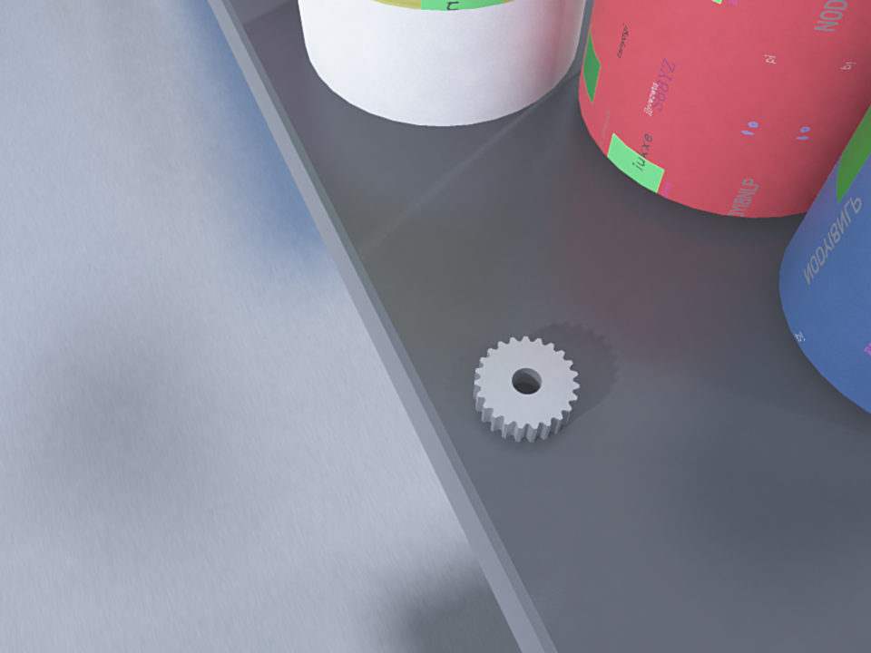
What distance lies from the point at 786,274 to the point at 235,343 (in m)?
0.850

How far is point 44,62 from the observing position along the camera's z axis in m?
1.248

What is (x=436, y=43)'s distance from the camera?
218mm

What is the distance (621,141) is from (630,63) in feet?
0.077

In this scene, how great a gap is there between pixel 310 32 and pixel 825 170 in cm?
14.7

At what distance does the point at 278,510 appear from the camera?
877mm

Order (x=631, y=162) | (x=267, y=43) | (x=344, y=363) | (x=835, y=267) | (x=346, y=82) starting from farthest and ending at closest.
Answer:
(x=344, y=363)
(x=267, y=43)
(x=346, y=82)
(x=631, y=162)
(x=835, y=267)

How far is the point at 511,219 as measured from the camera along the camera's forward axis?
22.4 centimetres

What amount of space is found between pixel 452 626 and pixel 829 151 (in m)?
0.707

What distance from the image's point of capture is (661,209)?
0.226m

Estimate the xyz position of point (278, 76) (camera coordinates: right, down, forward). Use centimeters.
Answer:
(-4.9, -7.7, 25.5)

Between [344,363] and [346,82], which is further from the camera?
[344,363]

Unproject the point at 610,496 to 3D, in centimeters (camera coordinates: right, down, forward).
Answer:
(3.9, 3.8, 18.3)

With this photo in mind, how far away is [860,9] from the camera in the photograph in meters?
0.162

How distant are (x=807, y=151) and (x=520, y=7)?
80mm

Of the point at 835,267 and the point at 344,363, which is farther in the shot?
the point at 344,363

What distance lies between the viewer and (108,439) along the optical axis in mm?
921

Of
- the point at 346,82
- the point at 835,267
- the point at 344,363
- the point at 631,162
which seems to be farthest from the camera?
the point at 344,363

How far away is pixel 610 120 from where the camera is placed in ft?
0.720

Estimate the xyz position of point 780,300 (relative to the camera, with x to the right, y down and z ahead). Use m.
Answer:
(0.088, -0.007, 0.210)

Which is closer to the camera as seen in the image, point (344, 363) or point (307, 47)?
point (307, 47)

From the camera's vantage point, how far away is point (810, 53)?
17.2 cm

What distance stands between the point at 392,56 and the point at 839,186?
0.118m
